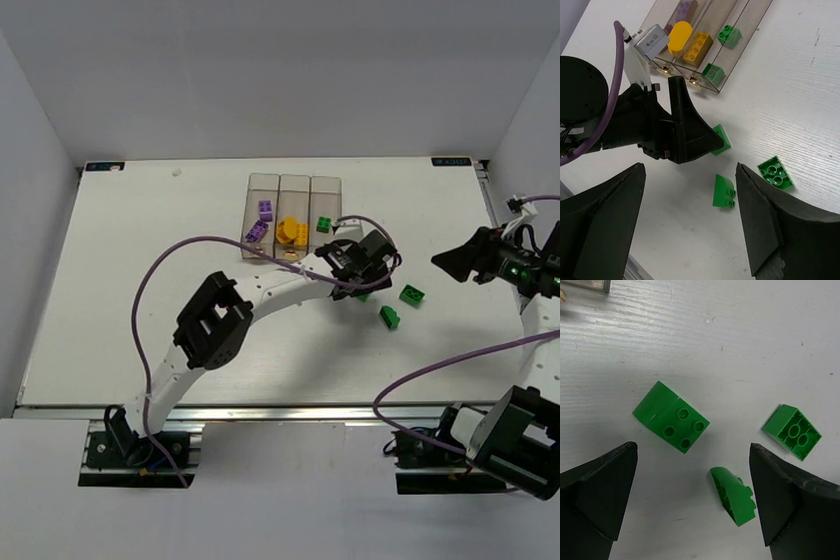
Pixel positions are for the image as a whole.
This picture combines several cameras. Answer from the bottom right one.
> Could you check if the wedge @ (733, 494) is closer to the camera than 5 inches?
no
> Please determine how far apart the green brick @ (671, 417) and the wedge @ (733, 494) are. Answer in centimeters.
8.3 centimeters
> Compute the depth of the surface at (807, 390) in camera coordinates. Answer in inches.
8.9 inches
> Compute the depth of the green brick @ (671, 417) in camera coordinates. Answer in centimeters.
16.3 centimeters
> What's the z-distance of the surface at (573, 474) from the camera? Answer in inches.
3.5 inches
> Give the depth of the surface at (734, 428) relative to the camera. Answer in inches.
8.2 inches
